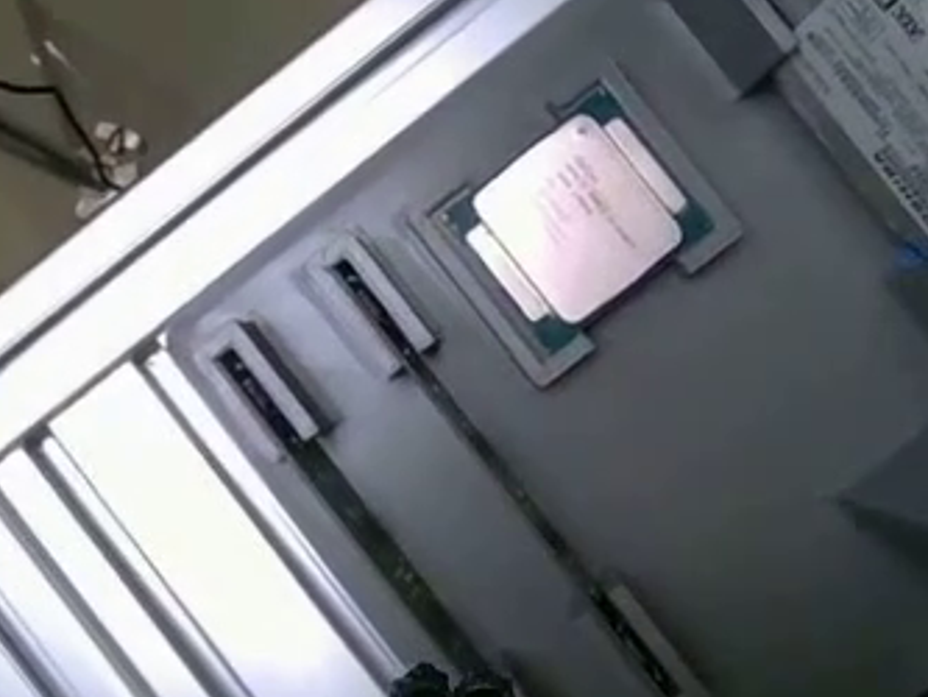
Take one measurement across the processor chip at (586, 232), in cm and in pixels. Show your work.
Actual size ≈ 4.3 cm
Endpoints: (523, 153), (629, 286)
Size in pixels = √((629 - 523)² + (286 - 153)²) = 170 px
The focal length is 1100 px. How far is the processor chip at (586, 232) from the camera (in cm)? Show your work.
Distance = focal length · actual size / size in pixels = 1100 · 4.3 / 170 = 27.8 cm
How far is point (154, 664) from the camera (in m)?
0.306
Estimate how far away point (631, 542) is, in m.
0.286
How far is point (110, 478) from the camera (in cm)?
30.7
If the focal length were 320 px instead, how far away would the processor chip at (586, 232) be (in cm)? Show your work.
Distance = focal length · actual size / size in pixels = 320 · 4.3 / 170 = 8.1 cm
